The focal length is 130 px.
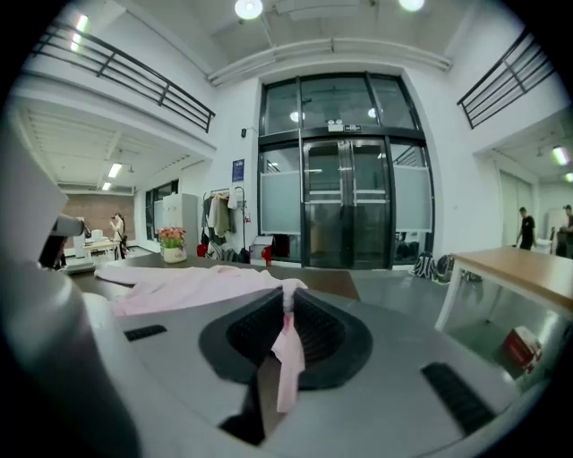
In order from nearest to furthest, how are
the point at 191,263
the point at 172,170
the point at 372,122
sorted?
the point at 191,263, the point at 372,122, the point at 172,170

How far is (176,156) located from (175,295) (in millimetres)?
4077

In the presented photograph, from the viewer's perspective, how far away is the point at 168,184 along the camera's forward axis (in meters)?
3.70

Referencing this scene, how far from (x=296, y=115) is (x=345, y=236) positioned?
2.71 m

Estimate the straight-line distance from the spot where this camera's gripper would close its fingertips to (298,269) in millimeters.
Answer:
477

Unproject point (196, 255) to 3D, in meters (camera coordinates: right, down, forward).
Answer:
(-2.208, 0.757, 2.843)

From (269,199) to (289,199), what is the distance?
1.379 feet

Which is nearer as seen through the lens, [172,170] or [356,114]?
[356,114]

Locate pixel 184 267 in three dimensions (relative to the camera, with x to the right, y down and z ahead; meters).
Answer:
(-0.482, 0.205, 0.523)

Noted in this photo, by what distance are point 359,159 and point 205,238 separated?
3.35 metres

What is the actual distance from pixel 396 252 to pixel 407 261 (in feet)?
1.03

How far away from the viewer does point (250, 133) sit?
2.40m

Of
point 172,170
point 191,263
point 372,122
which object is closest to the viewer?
point 191,263

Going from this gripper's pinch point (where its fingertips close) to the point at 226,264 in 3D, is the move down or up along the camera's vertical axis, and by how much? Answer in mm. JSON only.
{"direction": "down", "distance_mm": 148}

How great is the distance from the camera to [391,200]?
79.69 inches

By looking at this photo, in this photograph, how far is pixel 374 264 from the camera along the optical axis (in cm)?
218.3

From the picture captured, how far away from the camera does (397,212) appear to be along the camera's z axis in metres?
2.05

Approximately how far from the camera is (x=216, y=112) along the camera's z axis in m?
2.62

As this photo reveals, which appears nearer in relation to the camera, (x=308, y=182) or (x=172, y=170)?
(x=308, y=182)

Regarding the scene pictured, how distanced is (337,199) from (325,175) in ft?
1.64

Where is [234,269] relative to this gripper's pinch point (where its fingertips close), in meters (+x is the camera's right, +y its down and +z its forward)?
(-0.219, 0.137, 0.417)

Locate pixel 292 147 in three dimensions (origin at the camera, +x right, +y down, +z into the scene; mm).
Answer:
(80, -1558, 2519)

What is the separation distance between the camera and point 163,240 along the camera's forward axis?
1.851ft

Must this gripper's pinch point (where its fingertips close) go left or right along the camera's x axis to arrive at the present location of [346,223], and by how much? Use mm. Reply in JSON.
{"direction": "right", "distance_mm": 1032}

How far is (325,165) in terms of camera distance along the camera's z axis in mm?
2335

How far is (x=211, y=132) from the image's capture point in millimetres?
2671

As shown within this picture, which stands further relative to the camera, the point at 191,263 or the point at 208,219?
the point at 208,219
